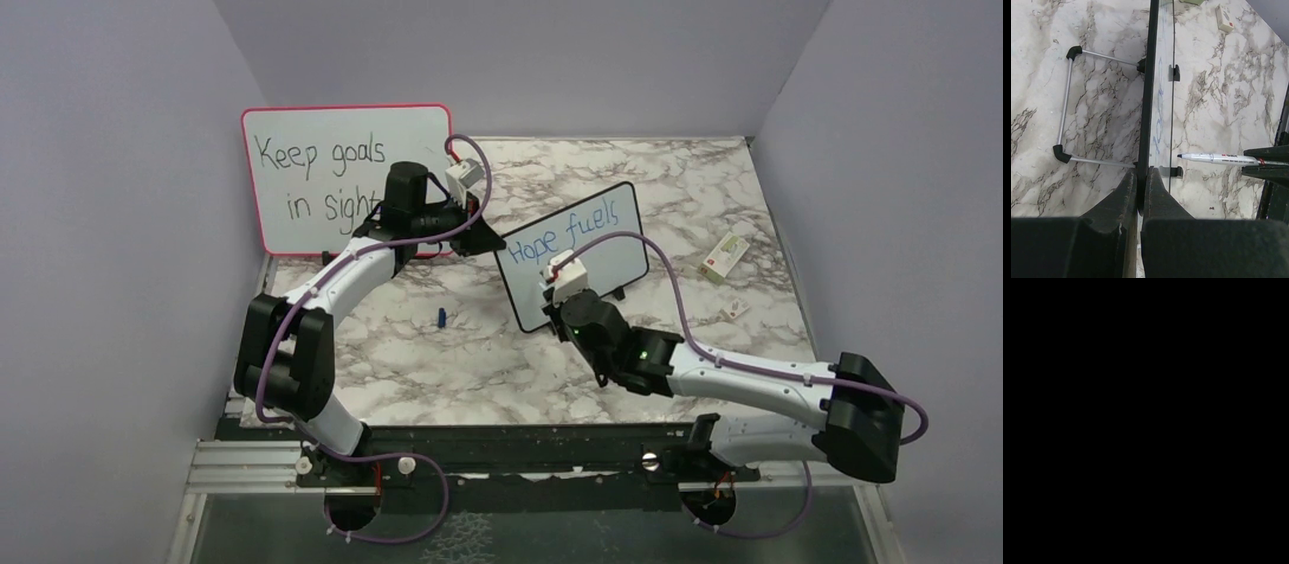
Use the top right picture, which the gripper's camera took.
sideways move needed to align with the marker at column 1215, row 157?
My estimate is 63 mm to the right.

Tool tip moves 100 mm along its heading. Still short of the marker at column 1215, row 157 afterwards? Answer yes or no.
no

